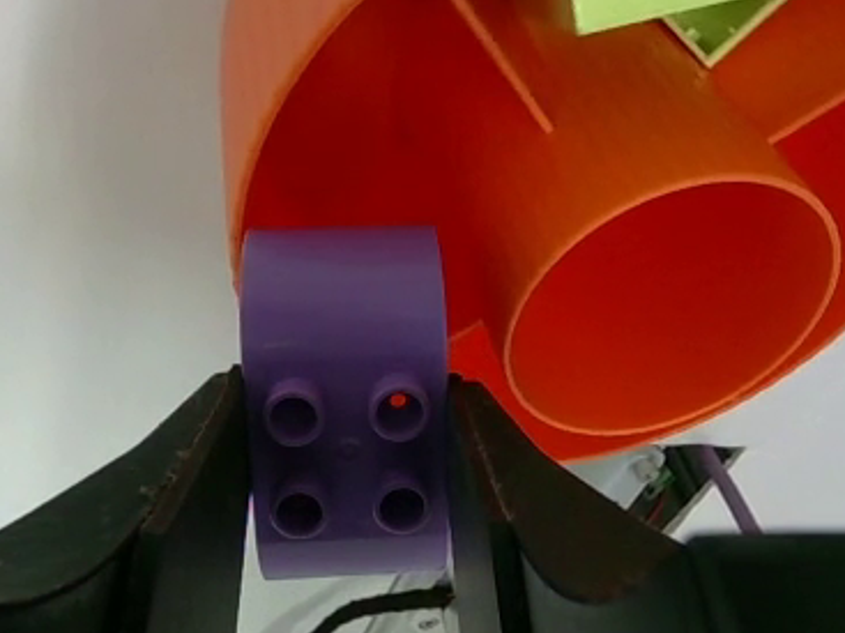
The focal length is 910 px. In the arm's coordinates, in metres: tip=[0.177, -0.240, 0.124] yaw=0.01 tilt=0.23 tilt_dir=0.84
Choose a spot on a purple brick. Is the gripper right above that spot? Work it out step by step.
Purple brick: pixel (344, 332)
Where the gripper would land: (350, 394)
Offset right in the picture ~ -0.001 m
Offset up in the picture ~ 0.016 m
Picture right, in the arm's axes = (cos(yaw), sin(yaw)) = (cos(0.01), sin(0.01)) = (1.000, 0.010)
Picture up, in the arm's axes = (-sin(yaw), cos(yaw)) = (-0.010, 1.000)
Move = offset right * picture right + offset up * picture up = -0.001 * (1.000, 0.010) + 0.016 * (-0.010, 1.000) = (-0.001, 0.016) m
Goal = tip + move = (0.177, -0.240) + (-0.001, 0.016) = (0.176, -0.224) m
Distance to move = sqrt((-0.001)**2 + 0.016**2) = 0.016 m
Lined up (within 0.02 m)? 0.016 < 0.02, so yes
